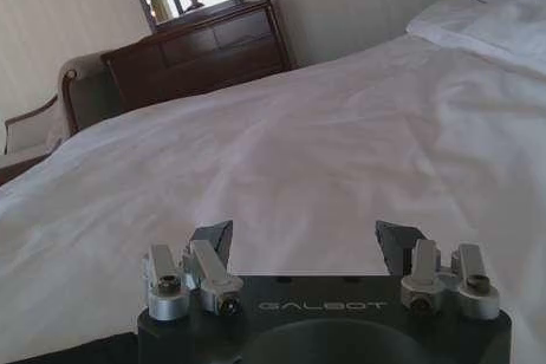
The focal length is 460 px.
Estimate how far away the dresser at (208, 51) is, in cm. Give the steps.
Actual size ≈ 114.8 cm
Endpoints: (113, 79), (281, 31)
Apparent size = √((281 - 113)² + (79 - 31)²) = 175 px
Depth = focal length · actual size / apparent size = 460 · 114.8 / 175 = 301.8 cm
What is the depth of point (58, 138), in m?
3.001
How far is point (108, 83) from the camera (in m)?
3.184
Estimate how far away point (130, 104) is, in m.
3.064
